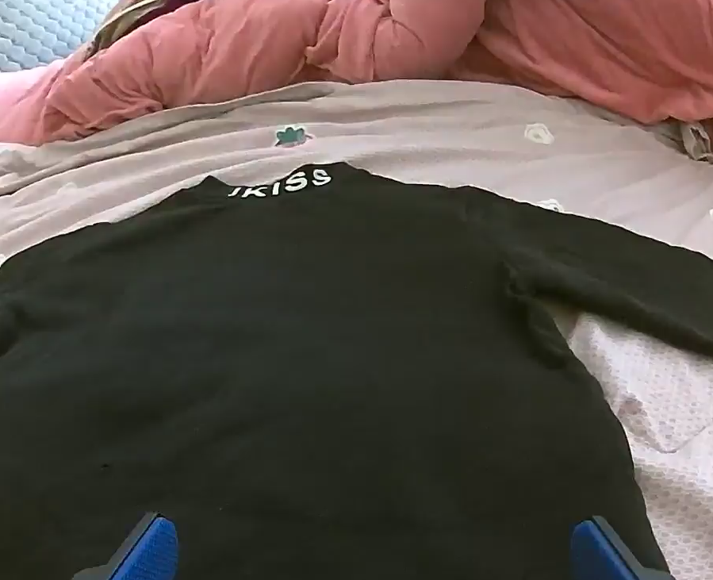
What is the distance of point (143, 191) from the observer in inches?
19.58

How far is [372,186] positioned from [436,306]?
0.598 feet

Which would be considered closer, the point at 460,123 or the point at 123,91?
the point at 460,123

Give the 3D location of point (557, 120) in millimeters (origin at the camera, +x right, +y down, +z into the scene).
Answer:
(245, -223, 550)

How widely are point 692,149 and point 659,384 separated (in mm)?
464

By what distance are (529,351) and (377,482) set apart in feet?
0.384

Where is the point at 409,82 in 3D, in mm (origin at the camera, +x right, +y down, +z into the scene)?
(67, -280, 609)

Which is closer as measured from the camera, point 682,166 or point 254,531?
point 254,531

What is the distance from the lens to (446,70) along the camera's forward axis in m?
0.641

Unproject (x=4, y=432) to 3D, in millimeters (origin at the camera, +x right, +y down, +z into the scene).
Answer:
(-203, 70, 216)

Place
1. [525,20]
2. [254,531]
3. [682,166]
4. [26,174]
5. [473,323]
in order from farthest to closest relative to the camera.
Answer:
[26,174] → [525,20] → [682,166] → [473,323] → [254,531]

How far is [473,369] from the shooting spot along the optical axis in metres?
0.236

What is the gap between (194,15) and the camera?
0.632 metres

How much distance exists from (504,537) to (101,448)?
7.46 inches

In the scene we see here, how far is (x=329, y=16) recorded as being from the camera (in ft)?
1.993

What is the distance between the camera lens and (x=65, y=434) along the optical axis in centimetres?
21.6

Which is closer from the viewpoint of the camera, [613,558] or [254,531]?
[613,558]

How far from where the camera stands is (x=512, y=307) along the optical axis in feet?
0.897

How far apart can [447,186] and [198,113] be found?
0.394 meters

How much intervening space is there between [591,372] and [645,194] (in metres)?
0.276

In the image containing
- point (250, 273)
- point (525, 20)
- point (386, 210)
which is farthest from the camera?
point (525, 20)

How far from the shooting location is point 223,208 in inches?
16.72

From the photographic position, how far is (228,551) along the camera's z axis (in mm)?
159
